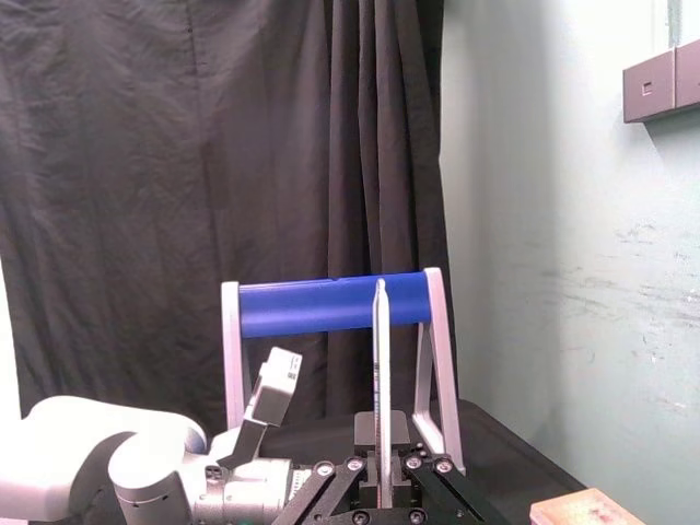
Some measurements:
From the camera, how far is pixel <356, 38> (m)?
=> 1.042m
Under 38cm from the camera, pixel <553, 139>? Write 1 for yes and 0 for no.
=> 0
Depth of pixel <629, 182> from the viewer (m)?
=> 0.749m
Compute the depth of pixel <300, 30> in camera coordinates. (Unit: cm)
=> 117.9cm
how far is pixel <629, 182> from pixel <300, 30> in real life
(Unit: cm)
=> 91.7cm
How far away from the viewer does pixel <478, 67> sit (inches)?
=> 45.7in
